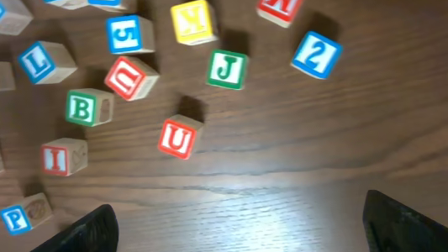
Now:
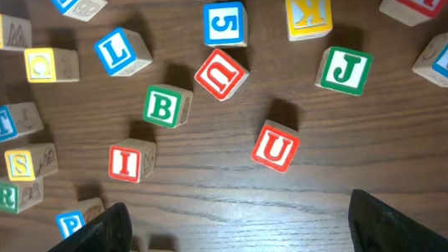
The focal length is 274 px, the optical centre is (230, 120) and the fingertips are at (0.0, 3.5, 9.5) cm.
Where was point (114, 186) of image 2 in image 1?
[55, 182]
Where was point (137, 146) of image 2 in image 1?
[66, 144]
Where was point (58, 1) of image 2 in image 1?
out of view
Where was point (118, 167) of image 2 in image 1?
[50, 163]
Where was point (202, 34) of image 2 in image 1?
[108, 44]
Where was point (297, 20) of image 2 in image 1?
[182, 29]
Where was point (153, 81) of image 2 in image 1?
[79, 85]
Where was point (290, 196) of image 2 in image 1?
[203, 180]
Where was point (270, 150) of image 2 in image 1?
[173, 140]
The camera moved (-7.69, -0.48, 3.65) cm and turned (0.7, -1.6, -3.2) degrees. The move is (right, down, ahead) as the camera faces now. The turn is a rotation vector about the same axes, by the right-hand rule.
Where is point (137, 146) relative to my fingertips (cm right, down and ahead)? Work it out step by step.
Match in image 1: (66, 144)
Lens distortion: small
Corrected for the turn = (66, 144) rotated by (-0.7, 1.6, 3.2) degrees = (75, 138)
Disparity in x = 75 - 137 = -62 px
Pixels from centre = 75 - 230 = -155 px
Depth = (focal length * move right - pixels from centre * move ahead) / disparity = (274 * (-7.69) - (-155) * 3.65) / (-62) = (-2107.06 - (-565.75)) / (-62) = -1541.31 / (-62) = 24.9 cm
Right of the camera = (x - centre x) * depth / focal length = (137 - 230) * 24.9 / 274 = -8.5 cm
Down from the camera = (y - centre y) * depth / focal length = (146 - 120) * 24.9 / 274 = 2.4 cm
Offset = (right, down, depth) - fingertips = (-8.5, 2.4, 24.9) - (0.0, 3.5, 9.5) = (-8.5, -1.1, 15.4) cm
If I closed now, would that point be between the fingertips? no
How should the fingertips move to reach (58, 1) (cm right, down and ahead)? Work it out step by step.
Match in image 1: out of view, so can't triangulate
Depth ~ 22.6 cm
Right of the camera ~ -14.4 cm
Down from the camera ~ -10.0 cm
Offset = (right, down, depth) - fingertips = (-14.4, -10.0, 22.6) - (0.0, 3.5, 9.5) = (-14.4, -13.5, 13.1) cm
If I closed now, would that point be between the fingertips? no
